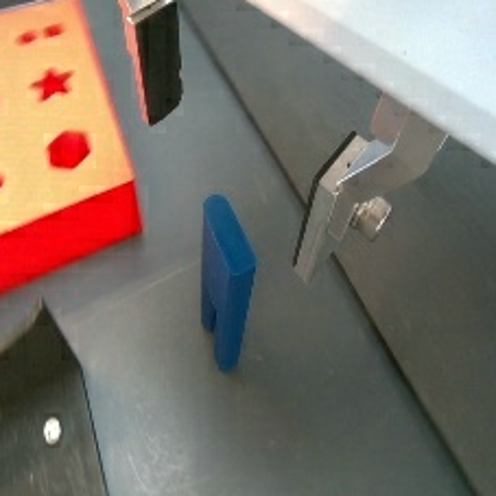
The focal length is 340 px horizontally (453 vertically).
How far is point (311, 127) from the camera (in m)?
0.309
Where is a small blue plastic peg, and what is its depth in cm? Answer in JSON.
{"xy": [226, 278], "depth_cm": 17.2}
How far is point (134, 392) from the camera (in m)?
0.237
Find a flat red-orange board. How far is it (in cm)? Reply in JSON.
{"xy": [36, 221], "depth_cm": 24.0}
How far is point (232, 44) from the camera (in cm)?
38.8
